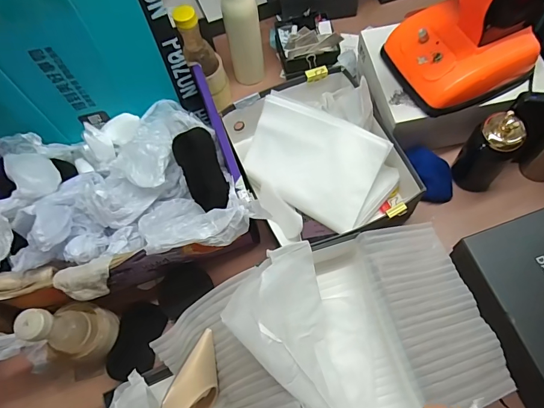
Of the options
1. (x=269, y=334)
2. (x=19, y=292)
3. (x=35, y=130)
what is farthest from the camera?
(x=35, y=130)

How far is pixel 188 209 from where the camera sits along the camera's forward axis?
59.7 centimetres

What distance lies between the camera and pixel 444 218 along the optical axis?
2.250 ft

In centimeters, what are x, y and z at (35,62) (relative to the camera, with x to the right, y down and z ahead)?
(-34.1, -20.1, 59.8)

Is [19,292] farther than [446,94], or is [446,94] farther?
[446,94]

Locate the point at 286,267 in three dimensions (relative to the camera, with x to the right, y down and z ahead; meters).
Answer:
(0.021, 0.091, 0.527)

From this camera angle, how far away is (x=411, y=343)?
1.676 feet

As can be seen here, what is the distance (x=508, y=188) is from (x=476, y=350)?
1.113 ft

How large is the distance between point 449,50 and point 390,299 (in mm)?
403

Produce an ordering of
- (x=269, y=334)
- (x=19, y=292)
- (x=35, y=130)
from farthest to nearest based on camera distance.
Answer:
1. (x=35, y=130)
2. (x=19, y=292)
3. (x=269, y=334)

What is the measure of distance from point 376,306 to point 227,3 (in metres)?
0.584

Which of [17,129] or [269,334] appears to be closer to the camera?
[269,334]

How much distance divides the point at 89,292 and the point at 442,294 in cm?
51.6

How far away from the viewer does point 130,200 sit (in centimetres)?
62.5

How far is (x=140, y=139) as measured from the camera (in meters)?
0.609

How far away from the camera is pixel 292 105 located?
0.683m

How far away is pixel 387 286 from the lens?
21.16 inches

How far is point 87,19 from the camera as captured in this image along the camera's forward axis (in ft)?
1.850

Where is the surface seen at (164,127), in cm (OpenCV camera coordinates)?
(-16.5, -11.6, 62.0)

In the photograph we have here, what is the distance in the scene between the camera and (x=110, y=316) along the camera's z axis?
1.975 ft

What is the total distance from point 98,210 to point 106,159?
135mm

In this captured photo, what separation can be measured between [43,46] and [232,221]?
36.2cm

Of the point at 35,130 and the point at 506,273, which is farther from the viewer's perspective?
the point at 35,130
